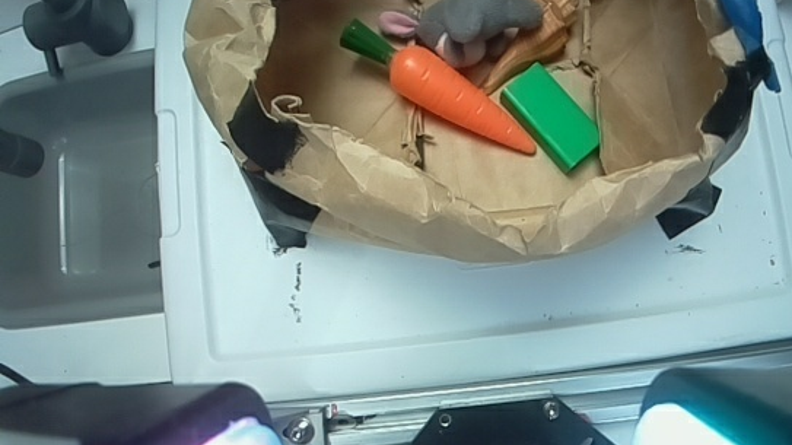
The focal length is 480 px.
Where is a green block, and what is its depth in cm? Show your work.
Pixel: (553, 115)
Edges: (516, 77), (588, 157)
Size in pixels = √((588 - 516)² + (157 - 77)²) = 108 px
Actual size ≈ 6.2 cm
Depth = focal length · actual size / size in pixels = 480 · 6.2 / 108 = 27.6 cm
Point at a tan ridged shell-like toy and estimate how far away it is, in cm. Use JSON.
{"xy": [534, 40], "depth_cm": 27.6}
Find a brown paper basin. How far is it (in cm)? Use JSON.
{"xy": [438, 216], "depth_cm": 16.5}
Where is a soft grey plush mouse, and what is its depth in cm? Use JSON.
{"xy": [471, 12], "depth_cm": 24.2}
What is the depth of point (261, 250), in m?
0.293
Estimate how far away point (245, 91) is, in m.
0.177
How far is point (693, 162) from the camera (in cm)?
16.6
